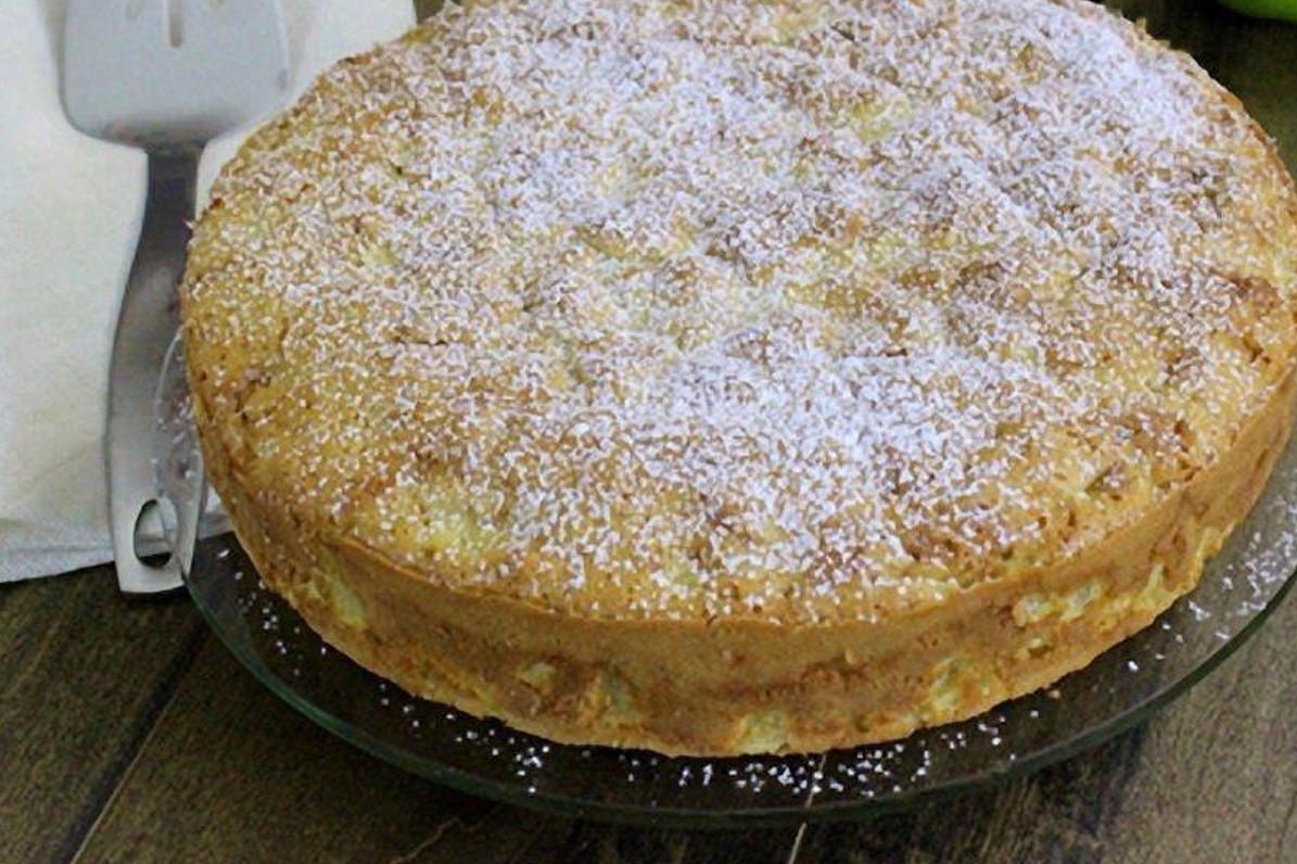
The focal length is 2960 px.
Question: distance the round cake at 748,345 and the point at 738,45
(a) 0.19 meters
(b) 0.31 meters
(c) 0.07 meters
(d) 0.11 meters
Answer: (d)

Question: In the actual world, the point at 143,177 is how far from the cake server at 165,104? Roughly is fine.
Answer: 0.02 meters

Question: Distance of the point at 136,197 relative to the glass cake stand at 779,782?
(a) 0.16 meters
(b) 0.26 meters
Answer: (b)

